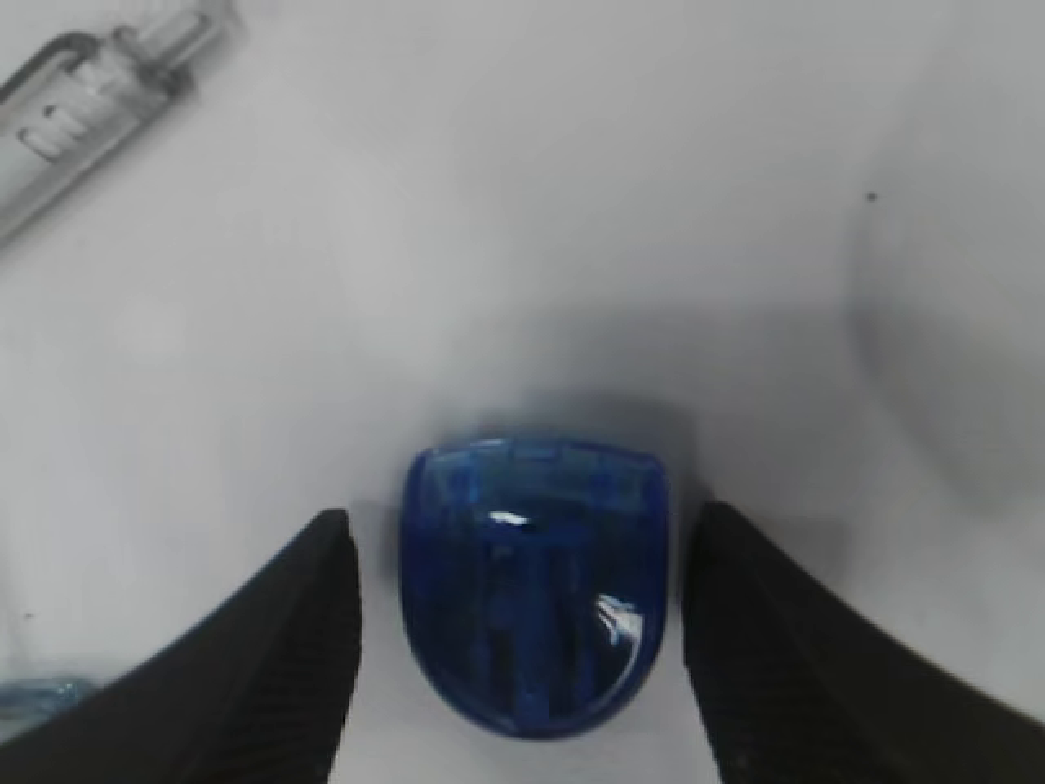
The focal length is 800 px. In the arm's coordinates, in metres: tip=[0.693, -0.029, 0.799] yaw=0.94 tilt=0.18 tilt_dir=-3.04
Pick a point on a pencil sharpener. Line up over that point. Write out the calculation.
Pencil sharpener: at (536, 590)
Where the gripper would land: (517, 529)
Error right in the picture ≈ 0.003 m
Error up in the picture ≈ -0.001 m
Picture right, in the arm's axes = (cos(yaw), sin(yaw)) = (cos(0.94), sin(0.94)) = (0.590, 0.808)
Picture up, in the arm's axes = (-sin(yaw), cos(yaw)) = (-0.808, 0.590)
Move = error right × picture right + error up × picture up = 0.003 × (0.590, 0.808) + (-0.001) × (-0.808, 0.590) = (0.003, 0.002) m
Target = tip + move = (0.693, -0.029) + (0.003, 0.002) = (0.696, -0.027) m
Length of the move = √(0.003² + 0.002²) = 0.004 m
Lined up before moving (within 0.02 m)? 0.004 < 0.02, so yes
